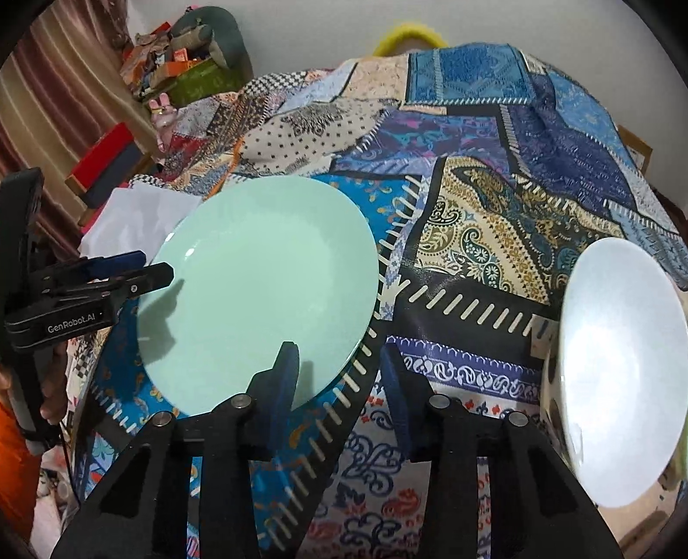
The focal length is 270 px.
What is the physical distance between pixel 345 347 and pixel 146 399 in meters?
0.156

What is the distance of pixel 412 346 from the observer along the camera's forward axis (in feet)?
0.416

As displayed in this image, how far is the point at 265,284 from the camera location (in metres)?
0.175

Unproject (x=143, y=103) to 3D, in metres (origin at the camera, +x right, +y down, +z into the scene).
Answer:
(-1.092, -0.985, 0.922)

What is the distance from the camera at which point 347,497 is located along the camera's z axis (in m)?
0.091

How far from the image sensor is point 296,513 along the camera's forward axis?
91mm

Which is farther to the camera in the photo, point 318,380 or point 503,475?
point 318,380

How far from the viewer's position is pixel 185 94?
0.906 metres

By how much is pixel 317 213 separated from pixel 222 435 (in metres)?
0.154

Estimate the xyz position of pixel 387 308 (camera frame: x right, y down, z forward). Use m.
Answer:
(0.023, 0.015, 0.139)

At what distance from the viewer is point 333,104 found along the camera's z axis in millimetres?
403

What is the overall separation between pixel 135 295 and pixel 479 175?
9.90 inches

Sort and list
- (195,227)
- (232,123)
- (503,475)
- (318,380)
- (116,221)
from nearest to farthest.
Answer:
(503,475) < (318,380) < (195,227) < (116,221) < (232,123)

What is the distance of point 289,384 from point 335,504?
0.211ft

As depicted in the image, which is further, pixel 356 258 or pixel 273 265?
pixel 273 265

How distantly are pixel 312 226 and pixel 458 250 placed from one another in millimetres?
98

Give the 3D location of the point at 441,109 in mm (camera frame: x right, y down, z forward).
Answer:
(175, -304, 387)

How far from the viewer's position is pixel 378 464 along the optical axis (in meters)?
0.098

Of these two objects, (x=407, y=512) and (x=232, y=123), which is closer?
(x=407, y=512)

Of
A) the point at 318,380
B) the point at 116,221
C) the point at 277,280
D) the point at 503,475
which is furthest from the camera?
the point at 116,221

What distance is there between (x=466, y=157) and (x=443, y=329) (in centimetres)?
14.3

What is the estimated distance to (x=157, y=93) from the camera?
0.869 metres

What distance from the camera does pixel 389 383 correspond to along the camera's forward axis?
99 millimetres
